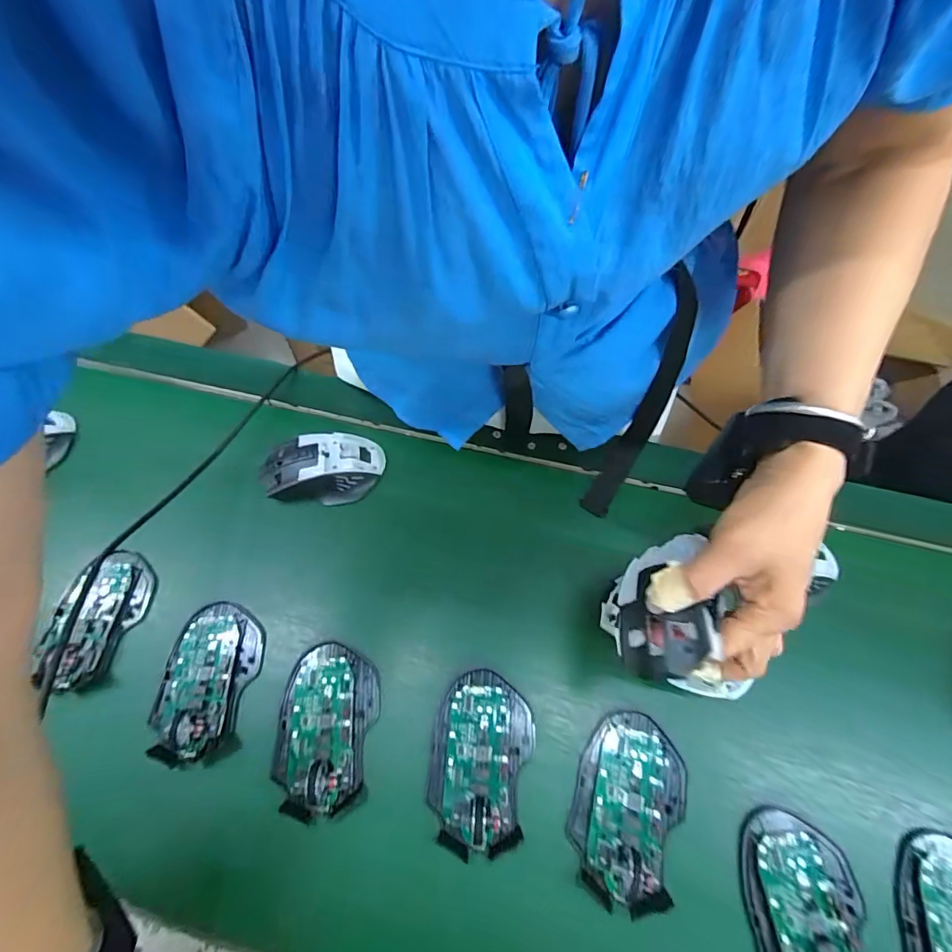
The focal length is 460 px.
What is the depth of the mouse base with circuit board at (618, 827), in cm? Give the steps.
Edge pixels: (638, 712), (610, 912)
True size ≈ 14.1 cm
Size in pixels = √((638 − 610)² + (912 − 712)²) = 202 px
Distance = focal length × true size ÷ size in pixels = 460 × 14.1 ÷ 202 = 32.1 cm
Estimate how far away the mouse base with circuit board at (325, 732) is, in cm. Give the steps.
Edge pixels: (342, 644), (306, 824)
True size ≈ 13.6 cm
Size in pixels = √((342 − 306)² + (824 − 644)²) = 184 px
Distance = focal length × true size ÷ size in pixels = 460 × 13.6 ÷ 184 = 34.0 cm
